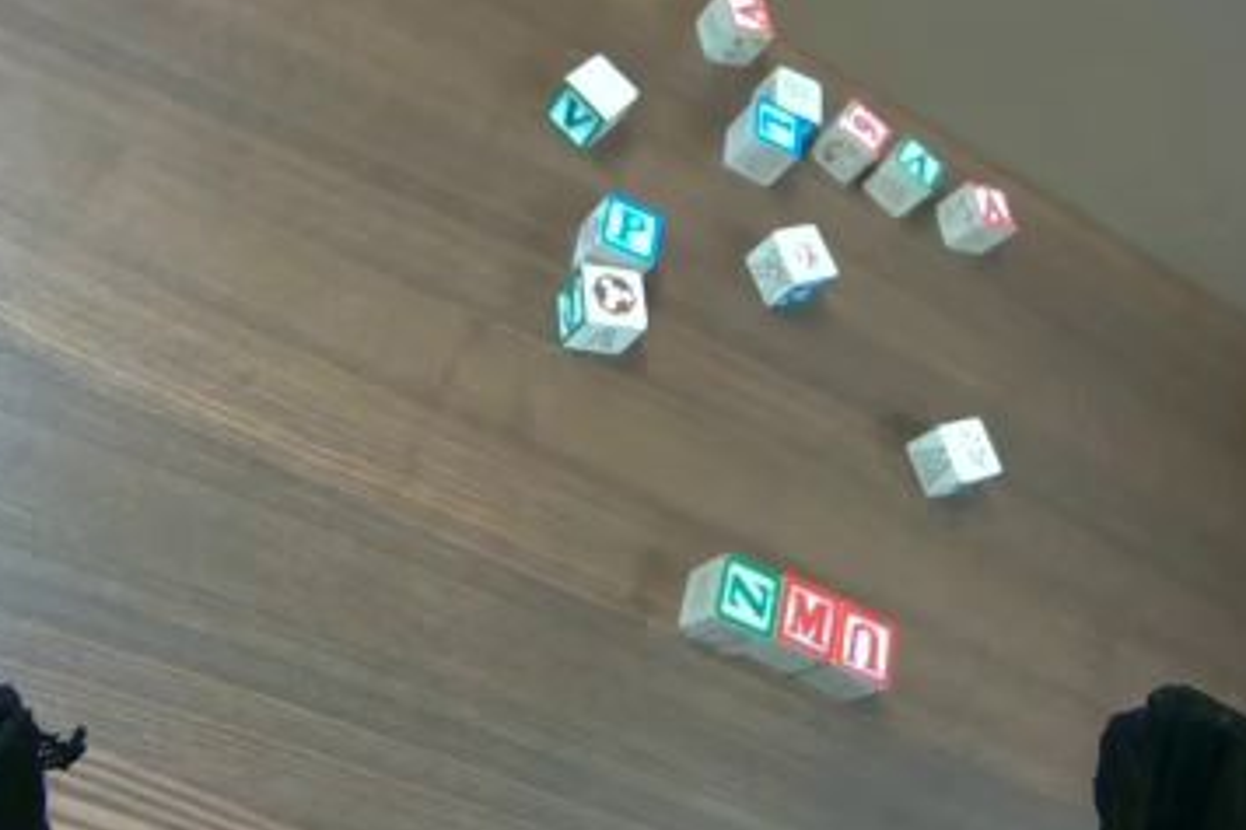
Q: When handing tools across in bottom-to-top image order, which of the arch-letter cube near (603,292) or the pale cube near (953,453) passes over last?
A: the arch-letter cube
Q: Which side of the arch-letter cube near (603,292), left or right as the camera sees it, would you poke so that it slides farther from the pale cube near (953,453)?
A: right
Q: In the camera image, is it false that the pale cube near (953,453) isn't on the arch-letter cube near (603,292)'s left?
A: no
